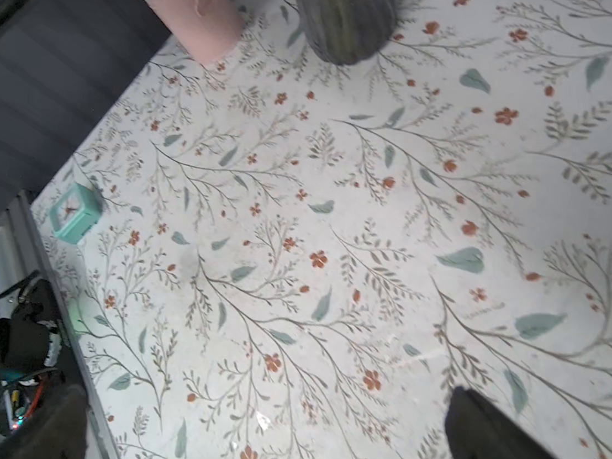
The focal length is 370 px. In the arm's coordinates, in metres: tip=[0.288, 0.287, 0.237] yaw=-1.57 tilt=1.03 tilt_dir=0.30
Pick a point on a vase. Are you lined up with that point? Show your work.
Vase: pixel (346, 3)
Going straight down, the gripper lands at: (407, 415)
Offset right in the picture ~ 0.004 m
Offset up in the picture ~ 0.331 m
Picture right, in the arm's axes = (cos(yaw), sin(yaw)) = (cos(-1.57), sin(-1.57)) = (0.001, -1.000)
Picture up, in the arm's axes = (-sin(yaw), cos(yaw)) = (1.000, 0.001)
Move = offset right * picture right + offset up * picture up = 0.004 * (0.001, -1.000) + 0.331 * (1.000, 0.001) = (0.331, -0.004) m
Goal = tip + move = (0.288, 0.287) + (0.331, -0.004) = (0.619, 0.283) m
Distance to move = sqrt(0.331**2 + (-0.004)**2) = 0.331 m
Lined up (within 0.02 m)? 0.331 >= 0.02, so no
